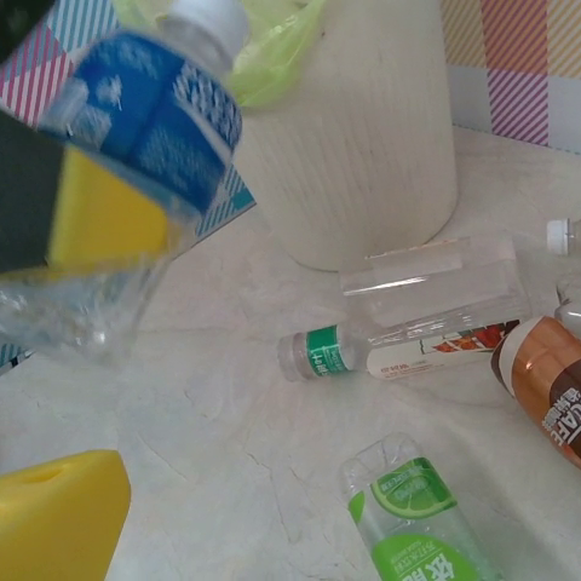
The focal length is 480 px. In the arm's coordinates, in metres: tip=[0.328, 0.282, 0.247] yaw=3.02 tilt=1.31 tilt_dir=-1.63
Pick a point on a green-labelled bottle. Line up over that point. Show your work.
Green-labelled bottle: at (427, 521)
Where the gripper would land: below the picture
Gap right in the picture ≈ -0.009 m
Gap up in the picture ≈ 0.062 m
Picture right, in the arm's axes = (cos(yaw), sin(yaw)) = (cos(3.02), sin(3.02)) = (-0.993, 0.121)
Picture up, in the arm's axes = (-sin(yaw), cos(yaw)) = (-0.121, -0.993)
Move = gap right * picture right + gap up * picture up = -0.009 * (-0.993, 0.121) + 0.062 * (-0.121, -0.993) = (0.001, -0.063) m
Goal = tip + move = (0.328, 0.282) + (0.001, -0.063) = (0.329, 0.219) m
Distance to move = sqrt(0.001^2 + (-0.063)^2) = 0.063 m
Lined up to begin with (within 0.02 m)? 0.063 >= 0.02, so no
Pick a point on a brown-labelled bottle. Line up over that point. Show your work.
Brown-labelled bottle: at (573, 400)
Where the gripper would land: below the picture
Gap right in the picture ≈ 0.084 m
Gap up in the picture ≈ 0.119 m
Picture right, in the arm's axes = (cos(yaw), sin(yaw)) = (cos(3.02), sin(3.02)) = (-0.993, 0.121)
Picture up, in the arm's axes = (-sin(yaw), cos(yaw)) = (-0.121, -0.993)
Move = gap right * picture right + gap up * picture up = 0.084 * (-0.993, 0.121) + 0.119 * (-0.121, -0.993) = (-0.098, -0.108) m
Goal = tip + move = (0.328, 0.282) + (-0.098, -0.108) = (0.230, 0.174) m
Distance to move = sqrt((-0.098)^2 + (-0.108)^2) = 0.146 m
Lined up to begin with (within 0.02 m)? 0.146 >= 0.02, so no
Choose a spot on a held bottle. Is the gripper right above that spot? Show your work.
Held bottle: at (155, 109)
Where the gripper would land: below the picture
Gap right in the picture ≈ -0.062 m
Gap up in the picture ≈ 0.123 m
Picture right, in the arm's axes = (cos(yaw), sin(yaw)) = (cos(3.02), sin(3.02)) = (-0.993, 0.121)
Picture up, in the arm's axes = (-sin(yaw), cos(yaw)) = (-0.121, -0.993)
Move = gap right * picture right + gap up * picture up = -0.062 * (-0.993, 0.121) + 0.123 * (-0.121, -0.993) = (0.047, -0.130) m
Goal = tip + move = (0.328, 0.282) + (0.047, -0.130) = (0.375, 0.152) m
Distance to move = sqrt(0.047^2 + (-0.130)^2) = 0.138 m
Lined up (within 0.02 m)? 0.138 >= 0.02, so no
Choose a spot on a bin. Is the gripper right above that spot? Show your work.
Bin: at (349, 133)
Where the gripper would land: below the picture
Gap right in the picture ≈ -0.024 m
Gap up in the picture ≈ 0.331 m
Picture right, in the arm's axes = (cos(yaw), sin(yaw)) = (cos(3.02), sin(3.02)) = (-0.993, 0.121)
Picture up, in the arm's axes = (-sin(yaw), cos(yaw)) = (-0.121, -0.993)
Move = gap right * picture right + gap up * picture up = -0.024 * (-0.993, 0.121) + 0.331 * (-0.121, -0.993) = (-0.016, -0.332) m
Goal = tip + move = (0.328, 0.282) + (-0.016, -0.332) = (0.312, -0.050) m
Distance to move = sqrt((-0.016)^2 + (-0.332)^2) = 0.332 m
Lined up (within 0.02 m)? 0.332 >= 0.02, so no
